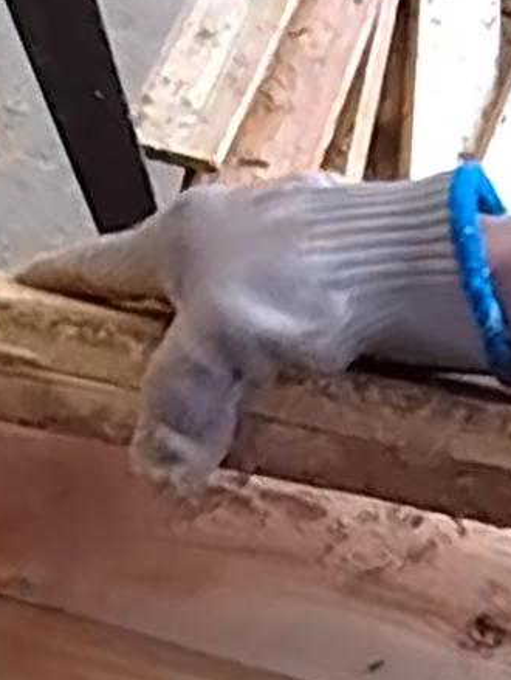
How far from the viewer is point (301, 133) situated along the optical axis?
2.661 ft

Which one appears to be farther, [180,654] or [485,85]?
[485,85]

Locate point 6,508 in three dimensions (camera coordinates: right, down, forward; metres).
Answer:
(-0.095, 0.064, 0.476)

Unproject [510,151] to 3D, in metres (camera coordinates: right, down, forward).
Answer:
(0.179, -0.133, 0.855)

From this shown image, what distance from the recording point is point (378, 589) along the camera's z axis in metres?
0.450

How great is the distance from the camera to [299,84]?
825 millimetres

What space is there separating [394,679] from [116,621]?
103 mm

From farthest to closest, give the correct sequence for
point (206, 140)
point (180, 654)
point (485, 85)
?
1. point (485, 85)
2. point (206, 140)
3. point (180, 654)

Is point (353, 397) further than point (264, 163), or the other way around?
point (264, 163)

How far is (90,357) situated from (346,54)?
505mm

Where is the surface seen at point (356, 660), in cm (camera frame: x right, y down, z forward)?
(3.6, 11.5, 43.9)

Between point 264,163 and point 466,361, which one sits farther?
point 264,163

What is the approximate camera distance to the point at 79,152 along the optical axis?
0.730m

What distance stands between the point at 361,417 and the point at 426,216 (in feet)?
0.210

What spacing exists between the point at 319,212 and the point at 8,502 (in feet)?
0.631

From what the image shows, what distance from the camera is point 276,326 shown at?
0.350 m

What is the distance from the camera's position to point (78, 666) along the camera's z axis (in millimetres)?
450

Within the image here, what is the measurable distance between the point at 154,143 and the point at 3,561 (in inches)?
15.45

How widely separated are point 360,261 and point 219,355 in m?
0.049

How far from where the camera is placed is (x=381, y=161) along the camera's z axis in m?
0.859

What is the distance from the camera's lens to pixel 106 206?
76.7cm

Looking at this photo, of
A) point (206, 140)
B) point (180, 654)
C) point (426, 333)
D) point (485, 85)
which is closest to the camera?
point (426, 333)

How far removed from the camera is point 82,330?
0.392m
